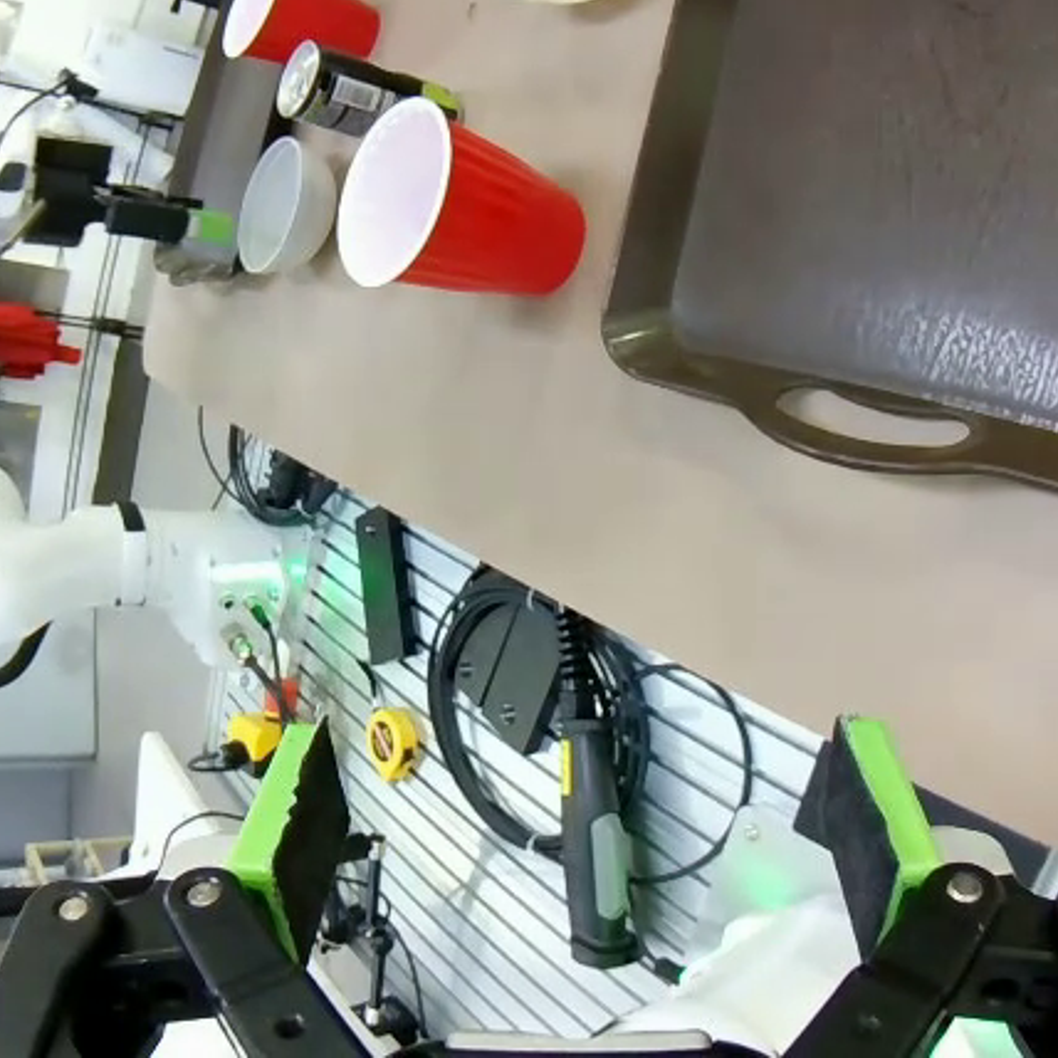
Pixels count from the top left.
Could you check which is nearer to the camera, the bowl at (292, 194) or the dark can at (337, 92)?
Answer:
dark can
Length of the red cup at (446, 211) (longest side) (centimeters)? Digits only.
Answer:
12.8
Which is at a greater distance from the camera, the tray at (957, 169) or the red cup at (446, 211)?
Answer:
red cup
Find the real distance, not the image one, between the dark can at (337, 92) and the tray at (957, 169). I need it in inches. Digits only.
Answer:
14.7
